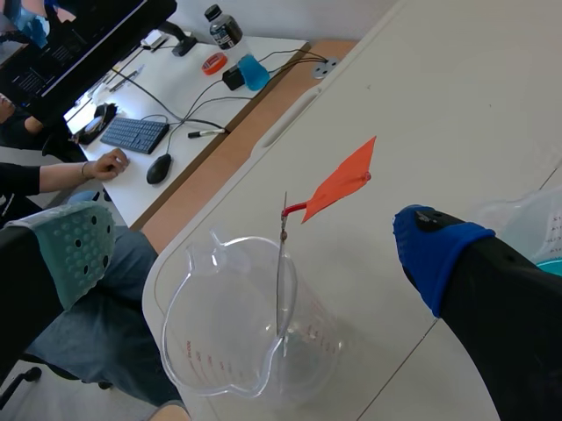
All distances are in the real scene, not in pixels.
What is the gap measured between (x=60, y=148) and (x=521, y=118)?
2428 mm

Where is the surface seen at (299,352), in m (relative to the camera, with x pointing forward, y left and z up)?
(0.208, -0.008, -0.088)

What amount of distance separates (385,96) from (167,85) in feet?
3.614

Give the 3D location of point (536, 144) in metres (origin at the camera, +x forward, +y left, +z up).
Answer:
(0.260, -0.193, 0.049)

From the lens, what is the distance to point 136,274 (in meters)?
1.099

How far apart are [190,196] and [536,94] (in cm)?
68.9

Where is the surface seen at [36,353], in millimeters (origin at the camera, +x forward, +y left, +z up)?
(1057, 780, -453)

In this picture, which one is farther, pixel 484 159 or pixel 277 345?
pixel 484 159

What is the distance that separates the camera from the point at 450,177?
28.0cm

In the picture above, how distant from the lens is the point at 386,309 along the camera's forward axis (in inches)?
9.77

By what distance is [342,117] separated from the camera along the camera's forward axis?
1.241ft

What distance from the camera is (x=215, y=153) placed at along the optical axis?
86.3 cm

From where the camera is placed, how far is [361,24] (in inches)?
31.22

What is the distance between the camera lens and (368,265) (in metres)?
0.273

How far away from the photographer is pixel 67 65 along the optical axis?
3.508ft

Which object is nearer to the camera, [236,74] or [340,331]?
[340,331]

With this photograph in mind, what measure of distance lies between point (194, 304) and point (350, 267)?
0.125 metres

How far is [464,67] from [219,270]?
30.5 centimetres

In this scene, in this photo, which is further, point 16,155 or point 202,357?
point 16,155

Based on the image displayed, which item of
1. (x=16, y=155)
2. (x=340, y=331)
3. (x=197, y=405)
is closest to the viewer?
(x=340, y=331)

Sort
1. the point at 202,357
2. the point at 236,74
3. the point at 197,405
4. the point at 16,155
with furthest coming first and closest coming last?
the point at 16,155 → the point at 236,74 → the point at 197,405 → the point at 202,357

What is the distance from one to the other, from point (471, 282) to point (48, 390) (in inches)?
87.45

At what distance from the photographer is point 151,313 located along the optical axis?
1.139 feet
